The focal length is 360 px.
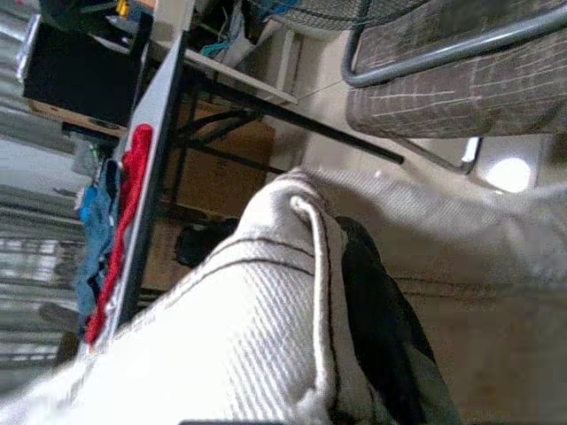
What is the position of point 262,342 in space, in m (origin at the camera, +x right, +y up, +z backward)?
(-0.004, -0.026, -0.068)

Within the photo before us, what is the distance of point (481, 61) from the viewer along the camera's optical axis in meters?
0.44

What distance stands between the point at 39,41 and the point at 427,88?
121.4 centimetres

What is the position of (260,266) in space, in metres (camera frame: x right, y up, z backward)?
(-0.004, -0.010, -0.062)

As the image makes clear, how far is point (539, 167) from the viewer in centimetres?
73.4

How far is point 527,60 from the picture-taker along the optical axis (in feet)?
1.28

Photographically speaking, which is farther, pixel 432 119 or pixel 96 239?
pixel 96 239

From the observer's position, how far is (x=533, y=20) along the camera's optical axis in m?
0.38

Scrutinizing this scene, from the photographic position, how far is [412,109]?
536 millimetres

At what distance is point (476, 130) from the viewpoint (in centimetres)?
50.9

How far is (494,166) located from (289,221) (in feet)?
2.93

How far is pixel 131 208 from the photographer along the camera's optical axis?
0.71m

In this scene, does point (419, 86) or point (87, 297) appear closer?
point (419, 86)

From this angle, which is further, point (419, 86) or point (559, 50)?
point (419, 86)

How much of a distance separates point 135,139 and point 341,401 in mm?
788

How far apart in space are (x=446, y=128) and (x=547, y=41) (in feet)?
0.58

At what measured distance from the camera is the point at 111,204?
75.7cm
